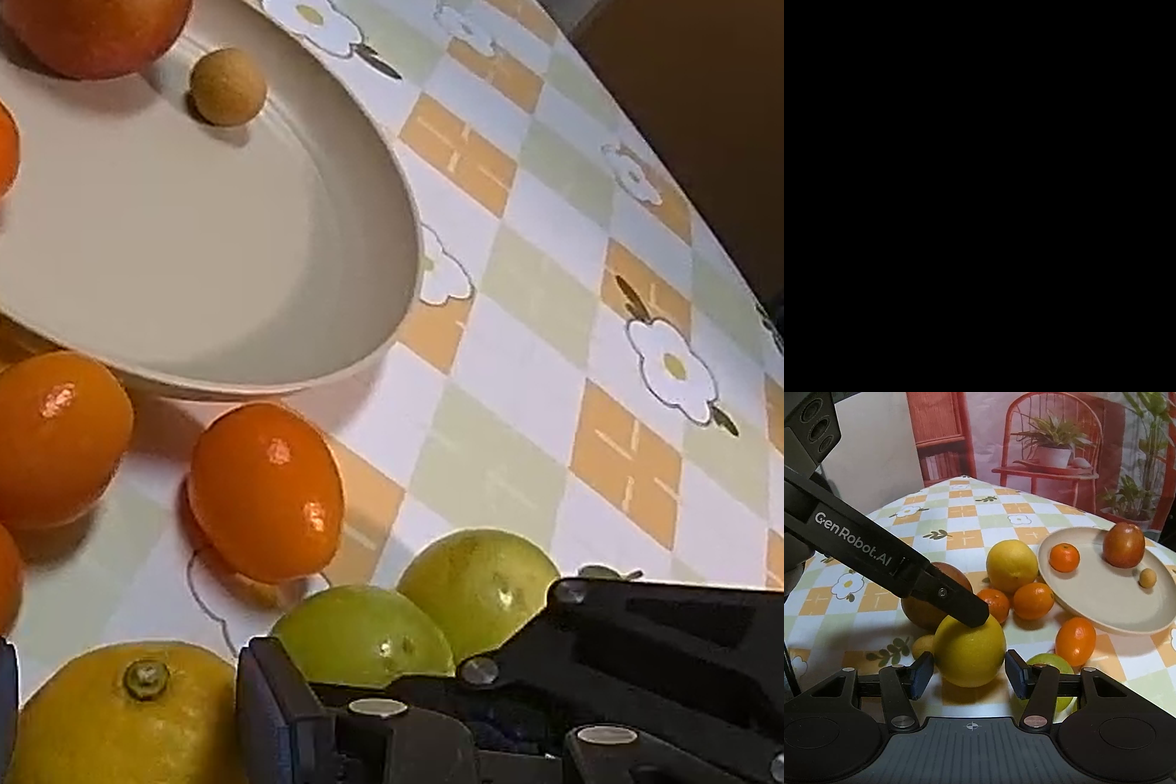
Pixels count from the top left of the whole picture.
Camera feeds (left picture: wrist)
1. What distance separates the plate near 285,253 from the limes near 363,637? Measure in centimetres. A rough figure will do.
15 centimetres
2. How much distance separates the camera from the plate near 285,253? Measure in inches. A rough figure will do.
13 inches
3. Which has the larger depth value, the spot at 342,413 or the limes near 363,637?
The spot at 342,413
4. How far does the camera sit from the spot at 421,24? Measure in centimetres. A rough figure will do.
52 centimetres
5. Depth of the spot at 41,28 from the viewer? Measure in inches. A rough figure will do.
12 inches
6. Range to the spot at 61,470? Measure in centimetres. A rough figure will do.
21 centimetres
